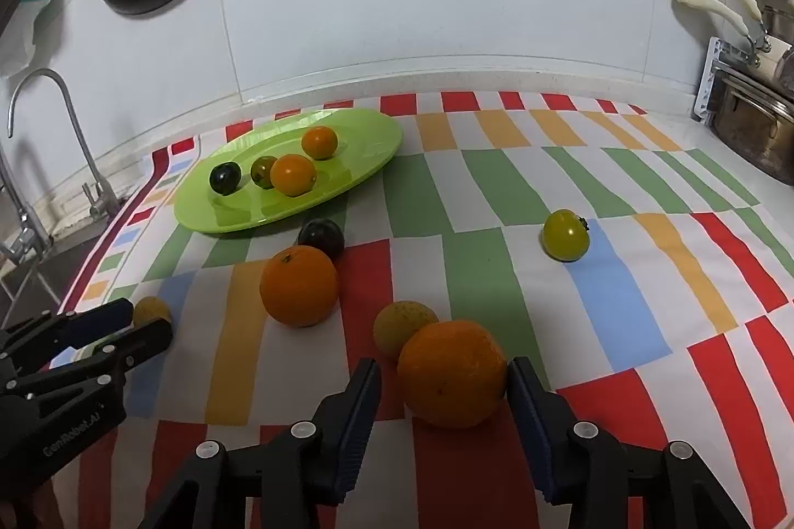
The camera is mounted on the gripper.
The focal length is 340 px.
How wide is the green tomato-like fruit, for grasping purposes?
2.8 cm
What's the camera depth reading for the green tomato-like fruit?
17.3 cm
From the large orange located at (299, 284), how far is the green tomato-like fruit located at (566, 235)?
13.7 cm
For this image, determine the depth of the large orange.
14.2 cm
